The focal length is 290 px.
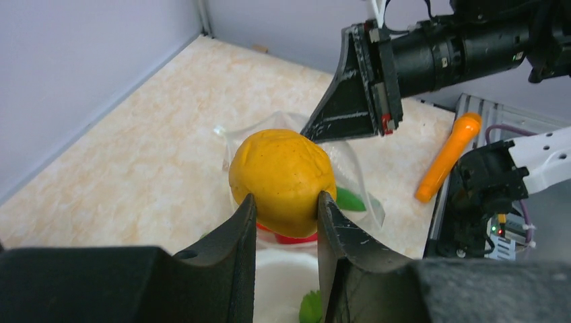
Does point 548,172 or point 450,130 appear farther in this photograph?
point 450,130

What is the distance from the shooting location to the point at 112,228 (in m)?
0.496

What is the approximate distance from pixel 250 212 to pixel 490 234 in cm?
51.9

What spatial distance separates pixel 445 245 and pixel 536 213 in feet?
0.628

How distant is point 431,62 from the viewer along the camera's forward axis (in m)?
0.245

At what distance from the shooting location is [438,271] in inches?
1.28

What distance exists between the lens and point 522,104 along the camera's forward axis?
64.1 cm

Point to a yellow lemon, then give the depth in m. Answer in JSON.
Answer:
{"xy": [281, 180], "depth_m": 0.141}

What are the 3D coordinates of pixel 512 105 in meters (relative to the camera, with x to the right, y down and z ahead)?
(0.503, -0.127, 0.651)

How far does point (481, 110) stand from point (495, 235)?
308mm

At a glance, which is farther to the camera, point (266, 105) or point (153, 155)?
point (266, 105)

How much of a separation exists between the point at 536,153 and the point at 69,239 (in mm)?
714

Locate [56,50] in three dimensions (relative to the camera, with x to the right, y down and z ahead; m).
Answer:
(-0.440, -0.210, 0.541)

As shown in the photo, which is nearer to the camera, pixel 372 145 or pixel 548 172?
pixel 548 172

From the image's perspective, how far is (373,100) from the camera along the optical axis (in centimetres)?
25.8

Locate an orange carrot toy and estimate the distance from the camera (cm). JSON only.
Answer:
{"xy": [447, 155], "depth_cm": 55.0}

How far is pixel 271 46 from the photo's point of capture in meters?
0.839

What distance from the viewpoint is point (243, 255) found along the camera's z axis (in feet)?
0.274

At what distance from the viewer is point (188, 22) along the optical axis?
82.0cm
